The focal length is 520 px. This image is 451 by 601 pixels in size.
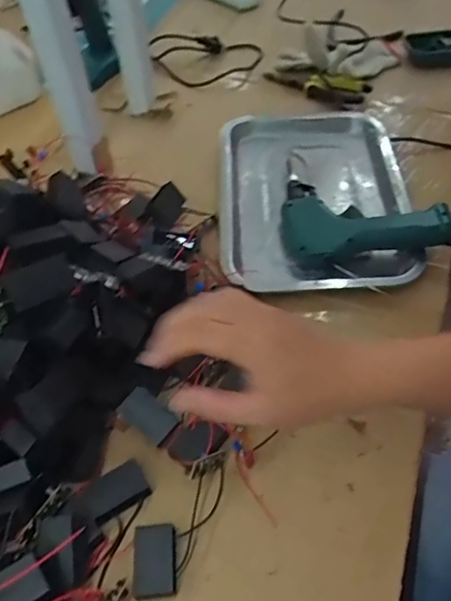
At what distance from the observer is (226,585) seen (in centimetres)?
37.1

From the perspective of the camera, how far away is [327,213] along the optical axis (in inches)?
22.37

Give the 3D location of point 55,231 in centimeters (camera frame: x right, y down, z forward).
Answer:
(-14.9, -6.0, 47.0)

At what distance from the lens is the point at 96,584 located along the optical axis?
1.218 feet

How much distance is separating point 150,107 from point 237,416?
0.579m

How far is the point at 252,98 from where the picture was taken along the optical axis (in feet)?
2.702

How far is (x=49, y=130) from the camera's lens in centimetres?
66.0

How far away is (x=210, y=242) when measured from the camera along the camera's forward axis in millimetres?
588

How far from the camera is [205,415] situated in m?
0.328

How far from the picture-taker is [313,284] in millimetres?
524

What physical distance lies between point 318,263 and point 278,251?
60mm

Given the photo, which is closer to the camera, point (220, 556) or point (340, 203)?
point (220, 556)

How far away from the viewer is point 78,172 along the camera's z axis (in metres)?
0.656

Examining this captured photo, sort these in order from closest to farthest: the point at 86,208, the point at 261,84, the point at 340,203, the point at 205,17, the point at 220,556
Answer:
the point at 220,556 → the point at 86,208 → the point at 340,203 → the point at 261,84 → the point at 205,17

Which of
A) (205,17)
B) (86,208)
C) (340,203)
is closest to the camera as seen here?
(86,208)

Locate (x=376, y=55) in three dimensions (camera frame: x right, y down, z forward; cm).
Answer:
(23.2, -37.7, 82.0)

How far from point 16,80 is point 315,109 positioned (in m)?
0.442

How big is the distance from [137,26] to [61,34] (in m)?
0.174

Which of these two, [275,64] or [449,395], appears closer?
[449,395]

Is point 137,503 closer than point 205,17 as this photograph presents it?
Yes

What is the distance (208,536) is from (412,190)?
1.591ft

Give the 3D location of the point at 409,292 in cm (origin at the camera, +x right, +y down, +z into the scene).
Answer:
(18.5, -0.8, 52.2)
